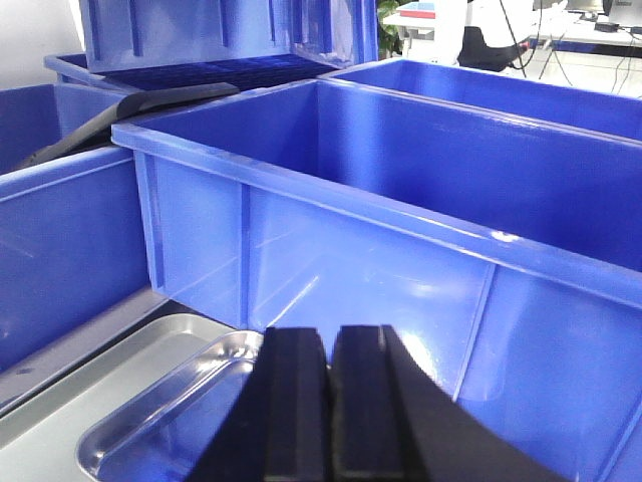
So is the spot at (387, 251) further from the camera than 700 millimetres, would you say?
No
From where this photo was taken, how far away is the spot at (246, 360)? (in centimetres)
43.5 centimetres.
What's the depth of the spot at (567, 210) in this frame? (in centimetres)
About 56.3 centimetres from the camera.
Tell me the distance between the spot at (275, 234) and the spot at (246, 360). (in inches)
That's roughly 4.8 inches.
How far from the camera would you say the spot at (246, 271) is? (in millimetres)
About 425 millimetres from the camera.
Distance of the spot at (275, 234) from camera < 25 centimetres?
No
